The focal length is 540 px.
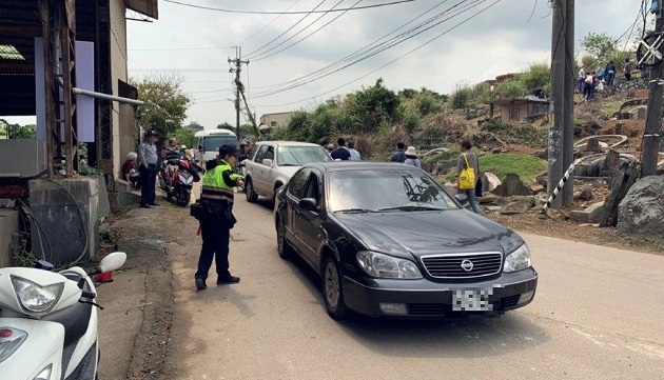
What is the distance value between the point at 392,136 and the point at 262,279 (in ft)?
66.2

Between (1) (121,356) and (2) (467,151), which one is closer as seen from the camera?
(1) (121,356)

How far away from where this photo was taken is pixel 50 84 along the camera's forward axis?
22.8 feet

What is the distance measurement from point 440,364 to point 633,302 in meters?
2.95

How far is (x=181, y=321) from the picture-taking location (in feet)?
17.4

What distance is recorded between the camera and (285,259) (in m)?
7.88

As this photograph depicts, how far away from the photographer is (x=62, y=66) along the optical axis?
7004 mm

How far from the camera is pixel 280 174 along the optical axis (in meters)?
11.8

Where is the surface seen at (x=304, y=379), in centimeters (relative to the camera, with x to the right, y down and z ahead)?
(-21, 141, 398)

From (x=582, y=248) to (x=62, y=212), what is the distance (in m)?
7.84

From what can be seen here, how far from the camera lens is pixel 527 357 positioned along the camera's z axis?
171 inches

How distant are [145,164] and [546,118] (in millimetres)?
19528

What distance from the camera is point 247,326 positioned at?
16.8ft

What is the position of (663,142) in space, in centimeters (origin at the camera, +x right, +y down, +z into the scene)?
(1055, -151, 1703)

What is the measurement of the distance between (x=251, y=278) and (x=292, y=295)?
0.97 m

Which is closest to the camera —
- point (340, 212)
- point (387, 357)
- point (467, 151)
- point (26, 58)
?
point (387, 357)

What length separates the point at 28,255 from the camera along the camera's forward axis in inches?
261

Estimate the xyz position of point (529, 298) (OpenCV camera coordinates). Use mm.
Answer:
(1798, 988, 4871)

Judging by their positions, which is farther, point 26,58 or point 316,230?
point 26,58

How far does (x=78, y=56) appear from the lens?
7574mm

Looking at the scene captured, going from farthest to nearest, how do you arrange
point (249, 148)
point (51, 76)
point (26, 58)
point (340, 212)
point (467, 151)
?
point (249, 148) → point (26, 58) → point (467, 151) → point (51, 76) → point (340, 212)

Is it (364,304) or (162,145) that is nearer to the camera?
(364,304)

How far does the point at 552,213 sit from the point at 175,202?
8.95 m
